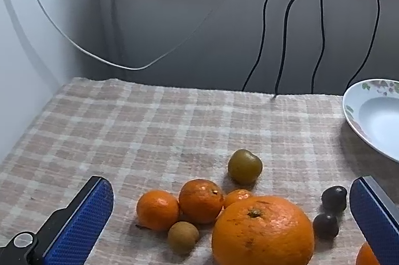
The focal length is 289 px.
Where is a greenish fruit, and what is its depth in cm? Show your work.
Location: (244, 167)
Endpoints: (234, 185), (253, 152)
Size in pixels = sqrt((253 - 234)**2 + (185 - 152)**2) = 38 px
Physical size ~ 3.5 cm
Distance from the camera = focal length * physical size / size in pixels = 289 * 3.5 / 38 = 26.6 cm
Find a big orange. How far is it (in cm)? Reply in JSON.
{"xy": [263, 240], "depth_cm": 16.5}
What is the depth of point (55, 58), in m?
0.38
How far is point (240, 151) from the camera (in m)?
0.27
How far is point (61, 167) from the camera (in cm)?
26.9
